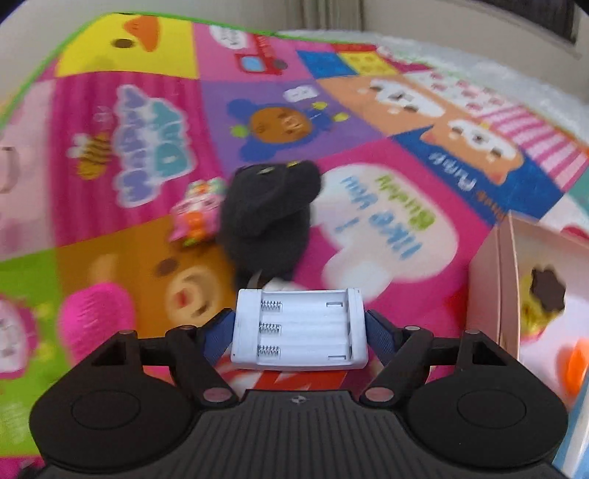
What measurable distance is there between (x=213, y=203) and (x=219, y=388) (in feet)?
0.585

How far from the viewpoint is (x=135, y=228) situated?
0.237 metres

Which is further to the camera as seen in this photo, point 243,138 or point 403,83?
point 403,83

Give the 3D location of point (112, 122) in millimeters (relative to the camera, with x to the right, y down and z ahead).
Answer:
(-203, -138, 225)

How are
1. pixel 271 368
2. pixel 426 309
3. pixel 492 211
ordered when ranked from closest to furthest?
pixel 271 368 < pixel 426 309 < pixel 492 211

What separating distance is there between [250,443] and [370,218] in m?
0.215

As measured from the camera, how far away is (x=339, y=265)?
210 mm

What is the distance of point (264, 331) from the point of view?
14.0 cm

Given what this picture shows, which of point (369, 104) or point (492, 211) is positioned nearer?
point (492, 211)

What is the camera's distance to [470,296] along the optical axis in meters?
0.173

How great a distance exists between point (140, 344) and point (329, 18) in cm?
188.6

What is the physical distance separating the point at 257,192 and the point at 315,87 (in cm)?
32.5

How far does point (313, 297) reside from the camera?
0.149 m

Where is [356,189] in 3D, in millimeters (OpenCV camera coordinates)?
(55, -58, 256)

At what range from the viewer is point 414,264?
0.203 meters

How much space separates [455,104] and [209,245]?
44.6 centimetres

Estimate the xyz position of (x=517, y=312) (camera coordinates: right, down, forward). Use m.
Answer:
(0.111, 0.032, 0.104)

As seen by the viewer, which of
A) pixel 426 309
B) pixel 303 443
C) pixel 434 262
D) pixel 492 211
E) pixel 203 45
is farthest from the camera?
pixel 203 45

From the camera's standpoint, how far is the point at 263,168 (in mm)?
178

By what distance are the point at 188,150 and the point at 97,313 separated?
0.207 meters

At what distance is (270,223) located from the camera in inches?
6.23

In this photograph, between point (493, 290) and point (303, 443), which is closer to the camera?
point (303, 443)

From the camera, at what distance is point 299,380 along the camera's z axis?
0.491 feet
